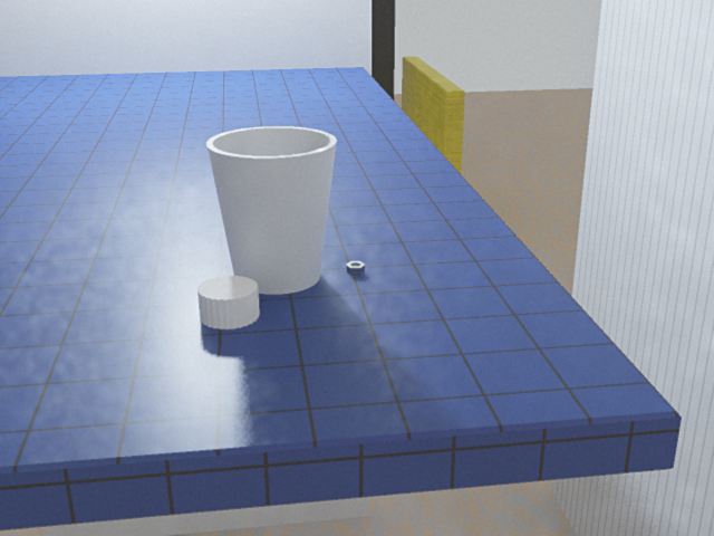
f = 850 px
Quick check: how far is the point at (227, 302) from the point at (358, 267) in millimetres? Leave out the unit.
97
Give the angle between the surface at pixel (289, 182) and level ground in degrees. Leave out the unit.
82
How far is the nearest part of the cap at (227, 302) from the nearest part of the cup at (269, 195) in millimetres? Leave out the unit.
14
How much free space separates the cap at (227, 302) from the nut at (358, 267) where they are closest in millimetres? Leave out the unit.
68
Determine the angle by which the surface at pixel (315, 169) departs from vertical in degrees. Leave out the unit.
8
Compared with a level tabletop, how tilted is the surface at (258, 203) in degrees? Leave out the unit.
82
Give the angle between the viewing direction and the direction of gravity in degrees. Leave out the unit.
68
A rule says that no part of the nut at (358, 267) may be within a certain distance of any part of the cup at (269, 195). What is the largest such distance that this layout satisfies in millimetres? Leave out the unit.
15
